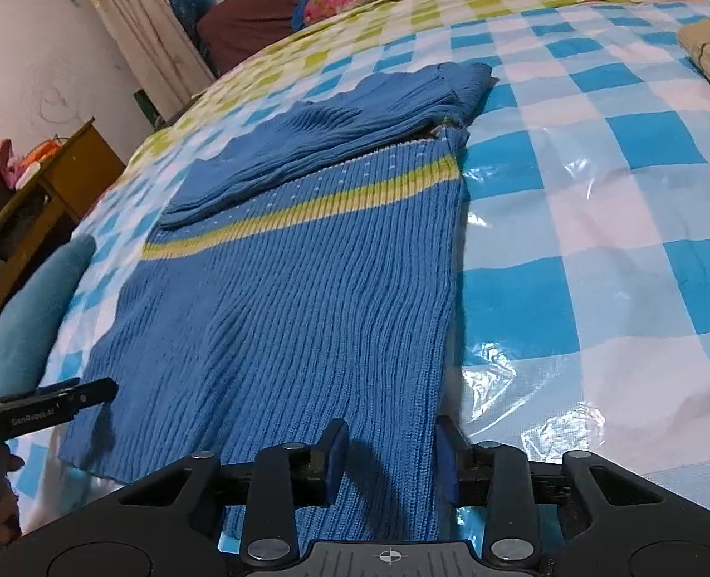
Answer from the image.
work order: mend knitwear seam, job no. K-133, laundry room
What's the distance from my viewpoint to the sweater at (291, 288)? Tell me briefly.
9.9 inches.

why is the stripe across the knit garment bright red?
the stripe isn't red, it's yellow.

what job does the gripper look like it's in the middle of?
it looks like it's folding a piece of clothing.

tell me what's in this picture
a blue ribbed knit garment with a yellow stripe lies partly folded on a checkered plastic sheet, with black gripper jaws in front of it and some furniture in the background.

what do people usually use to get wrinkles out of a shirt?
an iron or a steamer

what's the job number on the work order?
the job number is K-133.

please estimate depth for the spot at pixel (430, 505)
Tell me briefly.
5.1 inches, roughly.

